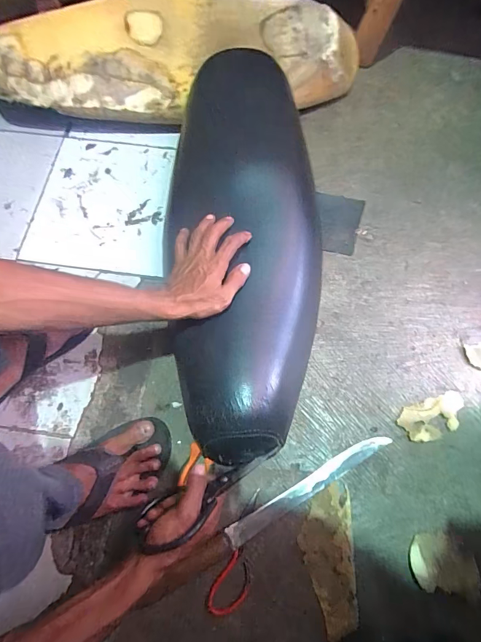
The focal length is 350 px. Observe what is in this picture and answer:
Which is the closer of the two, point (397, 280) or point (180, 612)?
point (180, 612)

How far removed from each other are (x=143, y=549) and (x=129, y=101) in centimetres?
74.9

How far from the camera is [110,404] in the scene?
23.72 inches

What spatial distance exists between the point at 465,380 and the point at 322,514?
1.061ft

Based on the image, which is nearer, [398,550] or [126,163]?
[398,550]

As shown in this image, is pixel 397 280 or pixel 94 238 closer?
pixel 397 280

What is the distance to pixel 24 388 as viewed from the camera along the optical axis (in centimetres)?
60.8

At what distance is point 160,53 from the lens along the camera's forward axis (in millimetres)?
692

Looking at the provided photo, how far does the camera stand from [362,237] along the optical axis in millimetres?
658

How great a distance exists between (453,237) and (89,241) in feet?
2.283

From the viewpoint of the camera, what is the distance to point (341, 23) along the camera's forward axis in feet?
2.282

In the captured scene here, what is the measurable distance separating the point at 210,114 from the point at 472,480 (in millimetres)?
750

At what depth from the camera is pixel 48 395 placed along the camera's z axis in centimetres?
60.3

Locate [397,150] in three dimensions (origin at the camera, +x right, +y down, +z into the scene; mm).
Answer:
(331, -352, 715)

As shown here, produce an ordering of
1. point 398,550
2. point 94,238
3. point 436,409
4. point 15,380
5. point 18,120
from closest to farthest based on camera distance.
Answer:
point 398,550
point 436,409
point 15,380
point 94,238
point 18,120

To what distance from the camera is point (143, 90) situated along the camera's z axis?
2.283 ft

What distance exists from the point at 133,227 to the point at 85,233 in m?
0.091

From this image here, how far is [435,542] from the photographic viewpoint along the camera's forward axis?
479 millimetres

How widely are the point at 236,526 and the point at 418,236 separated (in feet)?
1.957

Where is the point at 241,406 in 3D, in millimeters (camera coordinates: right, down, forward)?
(4, 113, 453)

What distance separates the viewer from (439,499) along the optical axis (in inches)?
19.70

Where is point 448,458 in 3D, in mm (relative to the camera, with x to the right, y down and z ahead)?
(331, 219, 520)

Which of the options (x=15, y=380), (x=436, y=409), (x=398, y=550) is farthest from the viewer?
(x=15, y=380)
